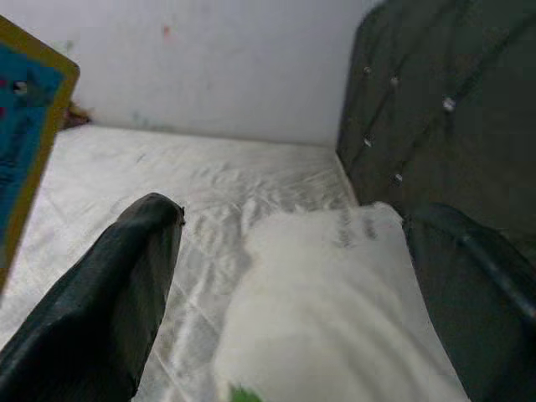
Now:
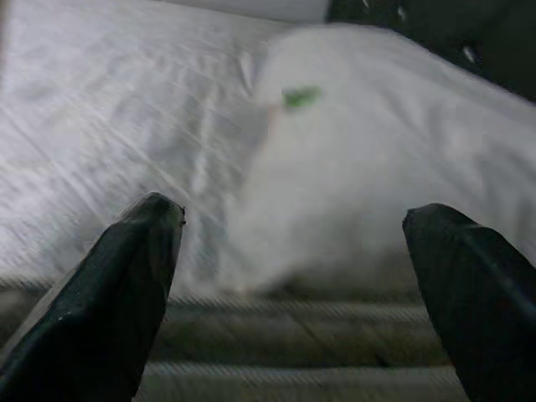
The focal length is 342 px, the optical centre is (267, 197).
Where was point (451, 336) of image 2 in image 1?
on the gripper
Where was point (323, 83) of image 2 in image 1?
[268, 387]
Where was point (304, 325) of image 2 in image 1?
out of view
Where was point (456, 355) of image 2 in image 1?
on the gripper
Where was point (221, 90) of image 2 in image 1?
[210, 274]
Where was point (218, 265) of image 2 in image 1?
out of view
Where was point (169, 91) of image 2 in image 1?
hidden
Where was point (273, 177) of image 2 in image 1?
out of view
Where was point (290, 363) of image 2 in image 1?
out of view
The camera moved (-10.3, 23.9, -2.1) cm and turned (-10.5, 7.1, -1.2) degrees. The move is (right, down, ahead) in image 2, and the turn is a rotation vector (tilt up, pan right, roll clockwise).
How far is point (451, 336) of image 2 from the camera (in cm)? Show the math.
In image 1: it moves with the camera, so can't triangulate
Depth ≈ 8.0 cm
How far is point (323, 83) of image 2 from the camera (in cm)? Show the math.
In image 1: (268, 387)
Lens distortion: small
With the camera's turn undone = (268, 387) rotated by (10.5, -7.1, 1.2) degrees = (224, 312)
Parallax in y = 312 − 83 = 229 px
Pixels from centre = 312 − 197 = 115 px
Depth = (focal length × move down − pixels from centre × move ahead) / parallax = (342 × 23.9 − 115 × (-2.1)) / 229 = (8173.8 − (-241.5)) / 229 = 8415.3 / 229 = 36.7 cm
